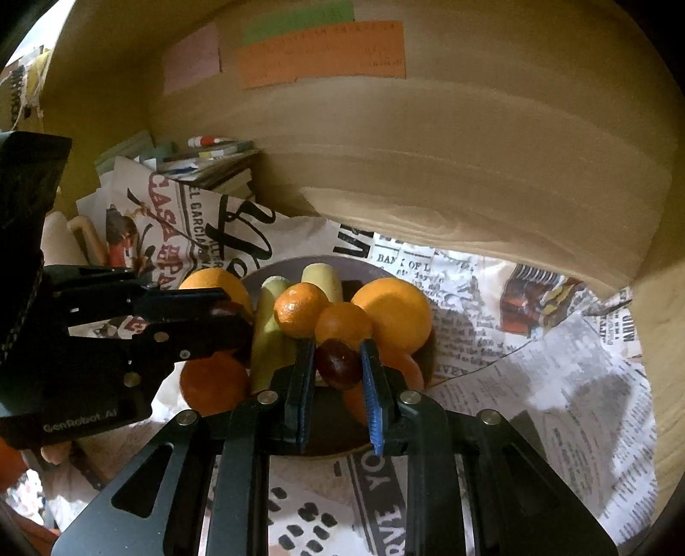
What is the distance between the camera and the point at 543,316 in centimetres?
22.3

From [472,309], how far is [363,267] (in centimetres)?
12.1

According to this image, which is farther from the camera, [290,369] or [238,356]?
[238,356]

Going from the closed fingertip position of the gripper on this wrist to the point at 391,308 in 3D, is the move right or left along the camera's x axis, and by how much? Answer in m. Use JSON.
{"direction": "right", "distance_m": 0.036}

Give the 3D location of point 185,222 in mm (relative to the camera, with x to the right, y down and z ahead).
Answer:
(-171, -70, 262)

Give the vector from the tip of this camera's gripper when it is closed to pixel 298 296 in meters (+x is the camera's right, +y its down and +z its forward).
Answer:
(-0.024, -0.028, 0.035)

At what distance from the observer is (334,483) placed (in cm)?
13.1

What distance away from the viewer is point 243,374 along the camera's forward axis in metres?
0.151

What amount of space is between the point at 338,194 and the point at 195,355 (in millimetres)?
249

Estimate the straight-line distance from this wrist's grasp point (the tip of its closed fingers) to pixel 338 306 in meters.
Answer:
0.034

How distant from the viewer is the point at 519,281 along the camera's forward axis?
243 millimetres

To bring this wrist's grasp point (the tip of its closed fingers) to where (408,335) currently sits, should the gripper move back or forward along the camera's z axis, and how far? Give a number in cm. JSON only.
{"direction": "forward", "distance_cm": 3.8}

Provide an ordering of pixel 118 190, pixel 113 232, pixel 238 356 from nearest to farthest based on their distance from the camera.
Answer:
1. pixel 238 356
2. pixel 118 190
3. pixel 113 232

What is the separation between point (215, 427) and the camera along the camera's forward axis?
68mm

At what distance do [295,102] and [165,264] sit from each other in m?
0.259

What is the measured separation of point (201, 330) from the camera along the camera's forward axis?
0.110 m

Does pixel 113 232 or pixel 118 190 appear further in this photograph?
pixel 113 232

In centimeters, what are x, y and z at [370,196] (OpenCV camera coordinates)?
(3.9, -9.7, 28.4)

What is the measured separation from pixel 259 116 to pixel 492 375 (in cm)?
37.3

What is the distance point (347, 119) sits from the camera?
0.236 meters

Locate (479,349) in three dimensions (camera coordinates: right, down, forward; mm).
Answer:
(129, 59, 206)

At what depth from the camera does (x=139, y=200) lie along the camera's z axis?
0.255 m

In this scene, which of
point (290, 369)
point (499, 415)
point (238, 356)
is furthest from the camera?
point (238, 356)

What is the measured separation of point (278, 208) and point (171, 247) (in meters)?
0.155

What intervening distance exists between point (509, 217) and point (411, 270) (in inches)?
5.03

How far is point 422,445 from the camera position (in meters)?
0.057

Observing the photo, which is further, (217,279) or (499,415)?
(217,279)
